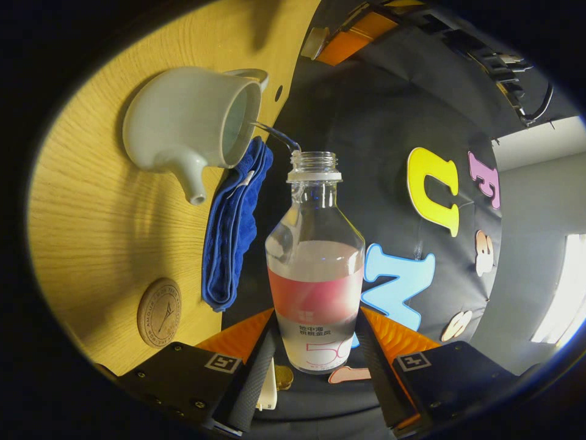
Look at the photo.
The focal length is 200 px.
<question>Camera-to-pixel <187, 168> range?</question>
<answer>6.9 cm.</answer>
<question>What's the range from the camera to pixel <368, 275>?</question>
<answer>48.7 cm.</answer>
<question>Which has the larger distance to the camera, pixel <336, 129> or pixel <218, 180>?</question>
<answer>Pixel <336, 129>.</answer>
<question>Farther one, pixel <417, 164> or pixel <241, 135>?</question>
<answer>Pixel <417, 164>.</answer>
<question>Estimate the distance that separates pixel <417, 164> and pixel <368, 275>.</question>
<answer>44.6 cm.</answer>
<question>Find the real distance, not the image one, between pixel <218, 180> and pixel <336, 129>.</question>
<answer>41.3 cm.</answer>
